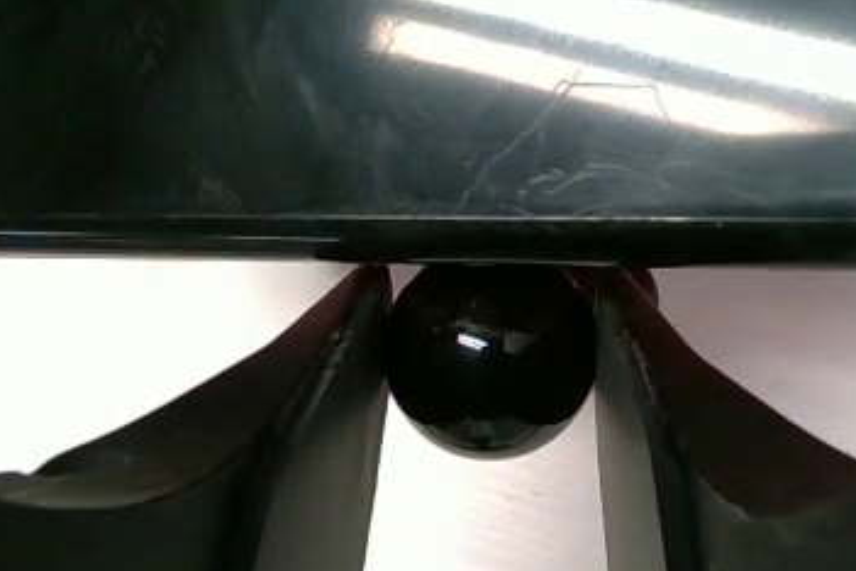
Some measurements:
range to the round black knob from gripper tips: 1.6 cm
